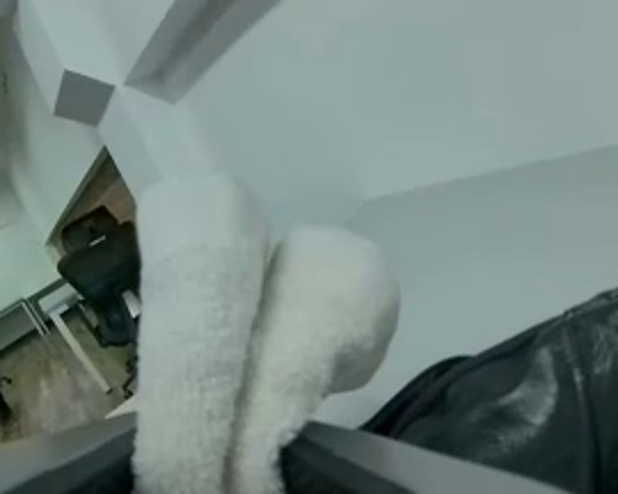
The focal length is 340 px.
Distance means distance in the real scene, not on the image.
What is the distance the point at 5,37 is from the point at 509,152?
3160 mm

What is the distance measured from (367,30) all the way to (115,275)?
170.7 centimetres

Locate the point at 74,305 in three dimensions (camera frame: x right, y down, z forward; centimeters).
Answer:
(-148.2, 39.0, 186.1)

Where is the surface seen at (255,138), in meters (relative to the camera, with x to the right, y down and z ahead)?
(-0.169, -0.361, 1.106)

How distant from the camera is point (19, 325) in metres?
4.25

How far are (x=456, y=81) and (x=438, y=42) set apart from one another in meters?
0.09

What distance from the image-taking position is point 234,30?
910mm

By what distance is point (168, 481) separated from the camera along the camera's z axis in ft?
0.20

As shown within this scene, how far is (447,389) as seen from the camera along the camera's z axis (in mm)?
219

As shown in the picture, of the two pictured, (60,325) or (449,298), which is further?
(60,325)

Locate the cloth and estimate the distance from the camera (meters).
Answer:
[220, 387], 0.069 meters

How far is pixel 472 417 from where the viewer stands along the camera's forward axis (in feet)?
0.63

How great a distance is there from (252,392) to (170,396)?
0.072ft

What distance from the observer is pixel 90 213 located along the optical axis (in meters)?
1.60

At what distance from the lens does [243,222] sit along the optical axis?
86 mm

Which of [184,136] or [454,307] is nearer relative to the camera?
[454,307]

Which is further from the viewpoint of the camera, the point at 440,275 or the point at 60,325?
the point at 60,325

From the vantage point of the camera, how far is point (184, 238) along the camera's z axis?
0.08m
